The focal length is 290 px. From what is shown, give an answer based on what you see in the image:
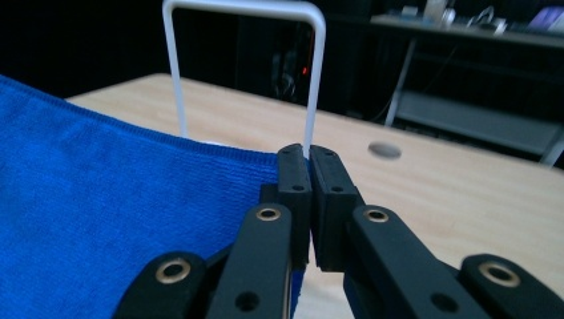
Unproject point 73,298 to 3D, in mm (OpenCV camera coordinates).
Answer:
(-96, 65, 133)

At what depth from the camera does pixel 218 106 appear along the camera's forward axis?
54.5cm

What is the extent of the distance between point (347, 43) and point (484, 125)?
0.813m

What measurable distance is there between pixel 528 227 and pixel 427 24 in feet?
3.252

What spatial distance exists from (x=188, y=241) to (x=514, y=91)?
2.069 metres

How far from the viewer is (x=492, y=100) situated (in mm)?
1688

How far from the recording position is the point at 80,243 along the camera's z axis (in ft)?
0.469

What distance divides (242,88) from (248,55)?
0.636 feet

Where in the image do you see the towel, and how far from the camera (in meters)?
(113, 200), 0.150 meters

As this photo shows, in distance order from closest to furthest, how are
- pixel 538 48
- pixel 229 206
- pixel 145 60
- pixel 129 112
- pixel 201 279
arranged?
1. pixel 201 279
2. pixel 229 206
3. pixel 129 112
4. pixel 538 48
5. pixel 145 60

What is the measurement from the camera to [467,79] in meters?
1.689

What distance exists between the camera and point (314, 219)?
0.278 ft

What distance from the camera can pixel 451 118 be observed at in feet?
4.970

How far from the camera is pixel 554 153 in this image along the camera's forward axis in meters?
1.316

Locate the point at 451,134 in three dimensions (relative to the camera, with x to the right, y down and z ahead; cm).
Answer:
(110.0, -15.8, 185.9)

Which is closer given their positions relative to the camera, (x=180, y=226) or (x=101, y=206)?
(x=180, y=226)

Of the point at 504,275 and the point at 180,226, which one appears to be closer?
the point at 504,275

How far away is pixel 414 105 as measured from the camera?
1577mm
